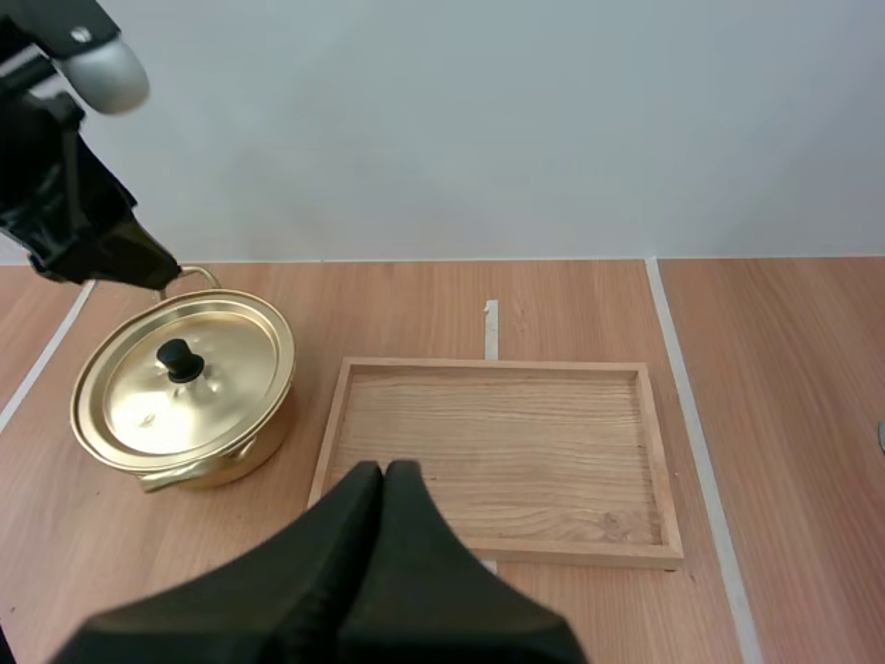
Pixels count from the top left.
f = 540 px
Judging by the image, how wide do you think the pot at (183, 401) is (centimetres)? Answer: Around 16.2 cm, I'd say.
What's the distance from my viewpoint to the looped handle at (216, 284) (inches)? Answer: The depth is 19.0 in.
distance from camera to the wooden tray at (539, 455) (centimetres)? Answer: The wooden tray at (539, 455) sits about 41.9 cm away.
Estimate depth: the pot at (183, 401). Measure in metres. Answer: It's about 0.397 m away.
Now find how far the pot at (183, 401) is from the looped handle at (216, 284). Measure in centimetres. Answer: I'd say 12.9 cm.
